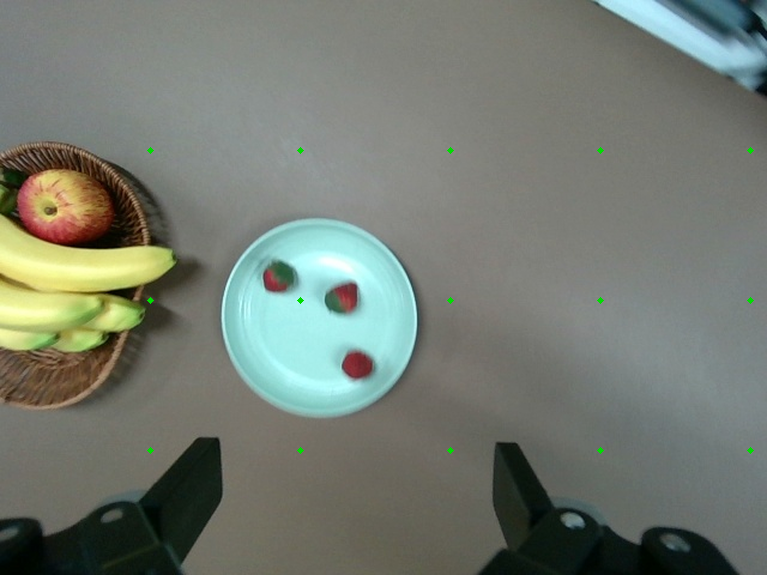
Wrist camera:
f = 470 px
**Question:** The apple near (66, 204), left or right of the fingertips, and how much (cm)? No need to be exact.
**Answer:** 28 to the left

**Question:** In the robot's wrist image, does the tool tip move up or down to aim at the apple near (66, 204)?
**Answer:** up

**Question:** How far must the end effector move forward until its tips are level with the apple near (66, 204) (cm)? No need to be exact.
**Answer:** 27

